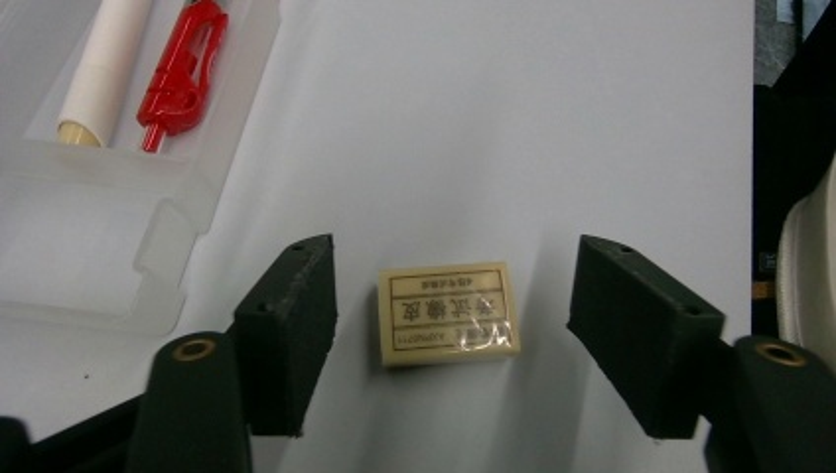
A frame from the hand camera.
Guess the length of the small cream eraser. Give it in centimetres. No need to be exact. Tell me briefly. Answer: I make the small cream eraser about 3 centimeters.
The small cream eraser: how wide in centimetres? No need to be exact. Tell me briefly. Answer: roughly 2 centimeters
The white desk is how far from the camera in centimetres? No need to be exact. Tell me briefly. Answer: I'd estimate 14 centimeters.
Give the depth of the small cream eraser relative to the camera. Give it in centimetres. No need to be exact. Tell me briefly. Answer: I'd say 10 centimeters.
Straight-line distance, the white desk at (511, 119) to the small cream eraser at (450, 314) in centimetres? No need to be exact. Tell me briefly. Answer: Just about 7 centimeters.
